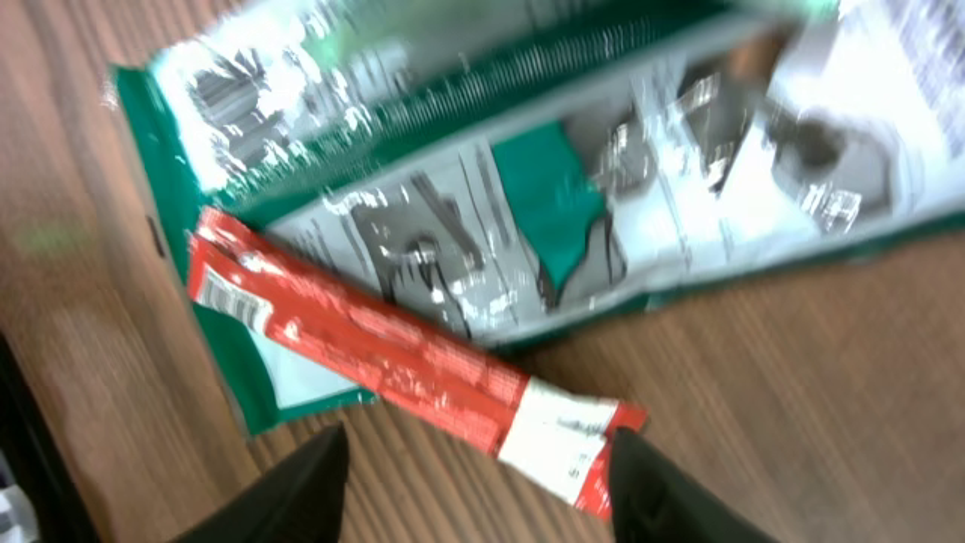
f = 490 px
### How much farther forward along the gripper's pointing direction is the packet at x=545, y=429 than the fingertips? Measure in metres. Number only.
0.031

### What left-right shift would put the TCP in line with the packet at x=545, y=429? Measure in metres. Number only. Use signs: + is right.
0.018

